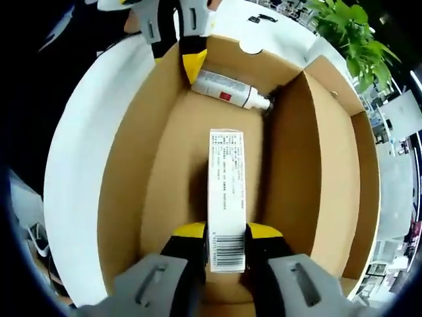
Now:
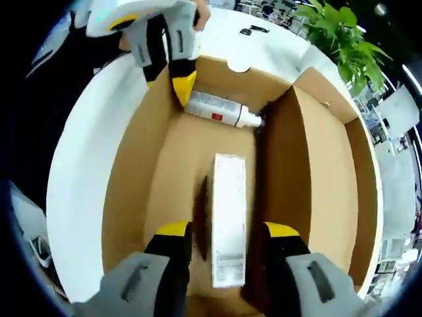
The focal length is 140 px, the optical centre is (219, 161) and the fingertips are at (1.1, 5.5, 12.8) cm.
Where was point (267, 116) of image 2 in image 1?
[276, 100]
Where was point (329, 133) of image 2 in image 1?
[336, 123]
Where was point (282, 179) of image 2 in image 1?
[290, 163]
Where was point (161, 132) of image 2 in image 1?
[166, 108]
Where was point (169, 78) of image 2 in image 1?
[179, 54]
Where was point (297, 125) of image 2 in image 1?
[307, 110]
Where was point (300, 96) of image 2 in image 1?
[310, 82]
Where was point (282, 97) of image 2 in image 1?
[291, 82]
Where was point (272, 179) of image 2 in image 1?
[279, 163]
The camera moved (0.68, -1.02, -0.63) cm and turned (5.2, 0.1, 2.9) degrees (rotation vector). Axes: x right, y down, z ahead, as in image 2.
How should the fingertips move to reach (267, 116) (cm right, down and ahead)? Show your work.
In image 1: (276, 100)
Lens distortion: too large to triangulate
Depth by eye ≈ 20.7 cm
Right of the camera ≈ 7.7 cm
Down from the camera ≈ -7.2 cm
Offset = (right, down, depth) − fingertips = (7.7, -7.2, 20.7) − (1.1, 5.5, 12.8) = (6.6, -12.7, 7.9) cm
Between the fingers? no
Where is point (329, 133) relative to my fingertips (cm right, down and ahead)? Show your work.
In image 1: (336, 123)
Lens distortion: too large to triangulate
Depth by eye ≈ 14.3 cm
Right of the camera ≈ 14.8 cm
Down from the camera ≈ -3.9 cm
Offset = (right, down, depth) − fingertips = (14.8, -3.9, 14.3) − (1.1, 5.5, 12.8) = (13.7, -9.4, 1.5) cm
Between the fingers? no
